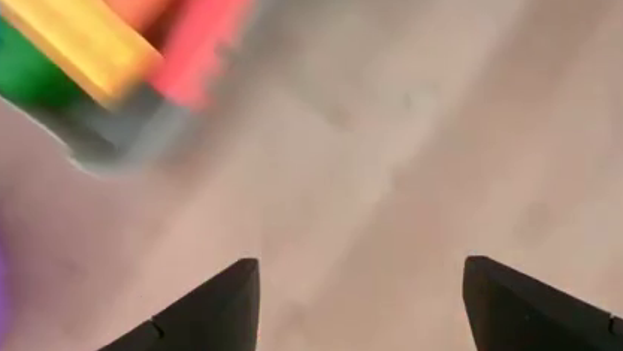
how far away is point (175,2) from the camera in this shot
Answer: 22.5cm
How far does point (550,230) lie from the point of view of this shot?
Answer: 29.8cm
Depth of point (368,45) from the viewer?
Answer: 29.6cm
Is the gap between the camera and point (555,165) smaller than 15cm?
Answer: nope
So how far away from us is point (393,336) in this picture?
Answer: 29.2cm
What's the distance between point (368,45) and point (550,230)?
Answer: 16.1cm
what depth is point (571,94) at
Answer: 30.1cm
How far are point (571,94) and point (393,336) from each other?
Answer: 18.7cm
